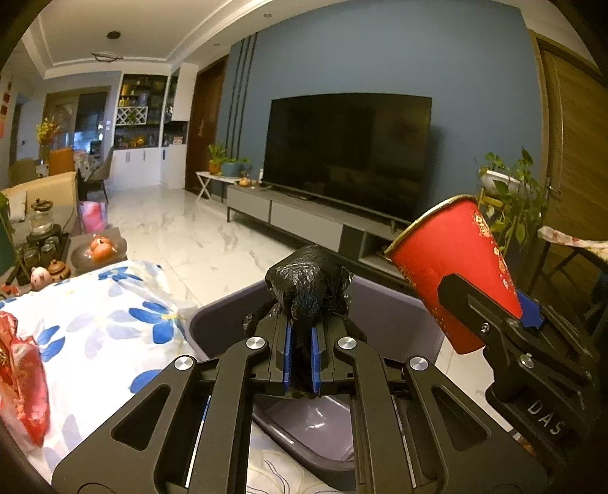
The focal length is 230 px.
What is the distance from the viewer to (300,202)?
1772mm

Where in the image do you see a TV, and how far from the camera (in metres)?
(346,152), 1.548 metres

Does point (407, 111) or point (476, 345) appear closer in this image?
point (476, 345)

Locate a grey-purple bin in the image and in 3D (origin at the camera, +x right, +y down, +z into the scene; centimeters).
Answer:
(395,319), at (12.5, 10.3, 28.0)

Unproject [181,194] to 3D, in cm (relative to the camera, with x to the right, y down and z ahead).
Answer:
(-195.0, -77.3, 333.0)

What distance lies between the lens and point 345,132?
1513mm

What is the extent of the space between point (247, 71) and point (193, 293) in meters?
2.670

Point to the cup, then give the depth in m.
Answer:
[452,266], 0.105 m

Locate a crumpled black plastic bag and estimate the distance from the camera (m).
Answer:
[310,283], 0.094 m

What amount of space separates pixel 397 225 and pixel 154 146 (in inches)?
181.92

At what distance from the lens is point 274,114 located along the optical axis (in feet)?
6.236

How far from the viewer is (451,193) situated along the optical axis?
1.266m

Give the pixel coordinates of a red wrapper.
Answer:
[23, 380]

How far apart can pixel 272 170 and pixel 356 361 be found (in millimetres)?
2149

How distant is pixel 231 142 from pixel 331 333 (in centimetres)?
308.0

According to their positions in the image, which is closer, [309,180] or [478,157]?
[478,157]

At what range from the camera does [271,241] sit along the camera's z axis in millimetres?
1960

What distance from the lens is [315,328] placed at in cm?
8.9

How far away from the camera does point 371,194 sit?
1.496 m

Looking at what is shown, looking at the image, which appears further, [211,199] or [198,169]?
[198,169]

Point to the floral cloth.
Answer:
(99, 323)

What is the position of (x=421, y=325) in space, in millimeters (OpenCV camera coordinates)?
(153, 106, 255)

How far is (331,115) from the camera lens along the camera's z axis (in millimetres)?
1549
